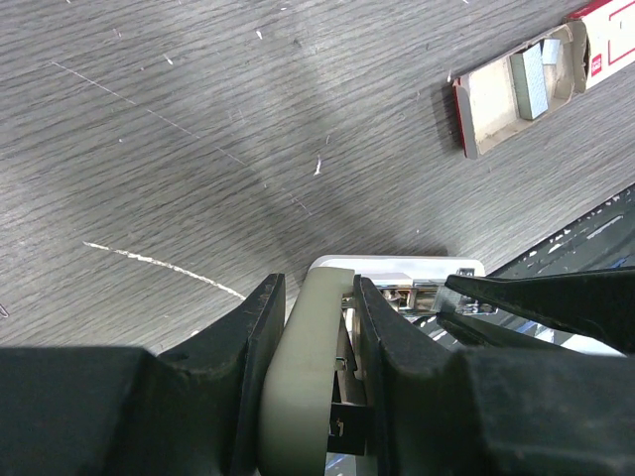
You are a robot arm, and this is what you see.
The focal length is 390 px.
The left/right gap between the gripper fingers and the red-and-white box near (596, 35) measures 14.8 cm right.
The camera is separated from the red-and-white box near (596, 35) by 20.3 cm.
